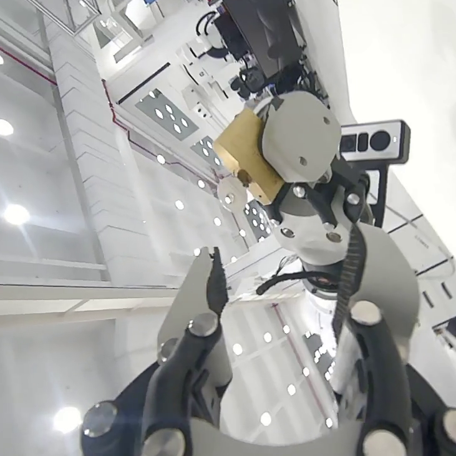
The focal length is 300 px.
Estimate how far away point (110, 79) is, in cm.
472.5
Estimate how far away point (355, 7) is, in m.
0.399
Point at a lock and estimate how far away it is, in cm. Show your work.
Pixel: (243, 153)
Edges: (227, 126), (283, 183)
Size in pixels = √((283 - 227)² + (183 - 126)²) = 80 px
Actual size ≈ 4.4 cm
Depth = focal length × actual size / size in pixels = 300 × 4.4 / 80 = 16.5 cm
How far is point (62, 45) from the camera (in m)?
3.970
